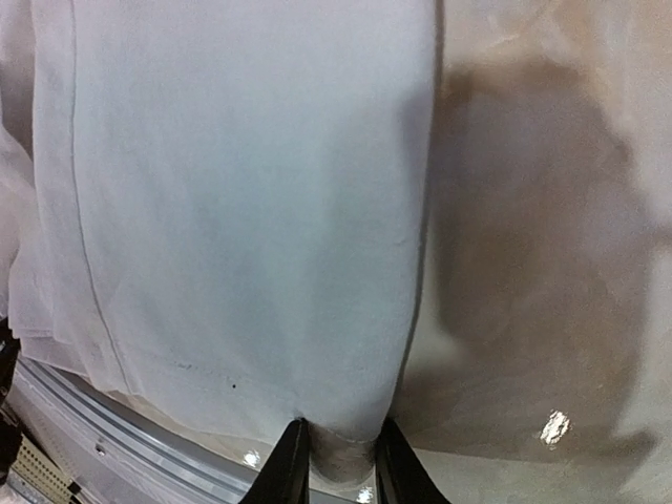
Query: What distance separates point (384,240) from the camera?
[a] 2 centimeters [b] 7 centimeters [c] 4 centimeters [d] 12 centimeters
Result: b
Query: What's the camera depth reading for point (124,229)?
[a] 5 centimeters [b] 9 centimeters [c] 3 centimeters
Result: b
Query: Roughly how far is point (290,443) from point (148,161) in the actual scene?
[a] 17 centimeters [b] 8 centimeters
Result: b
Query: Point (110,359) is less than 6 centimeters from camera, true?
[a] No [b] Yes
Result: a
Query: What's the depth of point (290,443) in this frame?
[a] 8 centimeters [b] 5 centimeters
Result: a
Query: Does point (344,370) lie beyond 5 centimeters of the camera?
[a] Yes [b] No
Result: a
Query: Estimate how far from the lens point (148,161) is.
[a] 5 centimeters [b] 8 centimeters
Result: b
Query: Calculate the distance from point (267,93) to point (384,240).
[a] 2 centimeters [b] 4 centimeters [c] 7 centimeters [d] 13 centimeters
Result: b
